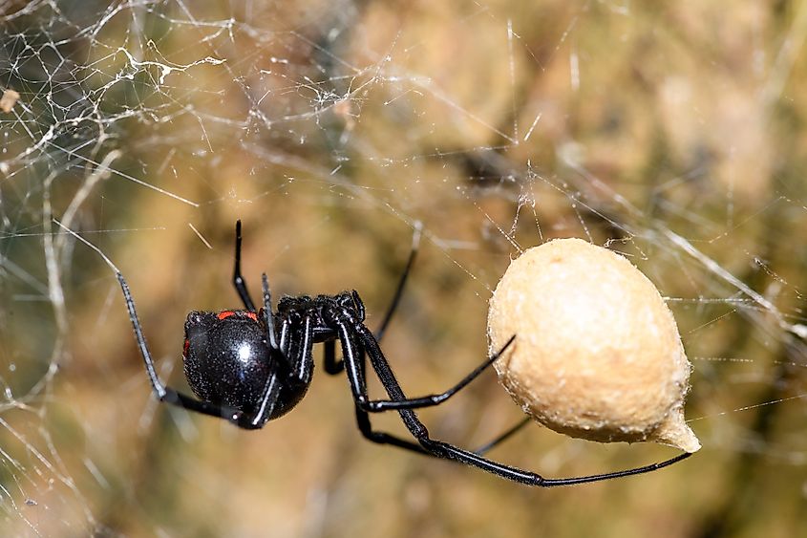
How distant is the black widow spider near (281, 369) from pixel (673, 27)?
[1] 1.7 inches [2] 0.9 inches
[1]
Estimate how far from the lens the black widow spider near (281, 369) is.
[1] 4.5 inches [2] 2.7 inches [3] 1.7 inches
[2]
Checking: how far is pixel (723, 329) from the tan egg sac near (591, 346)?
1.2 inches
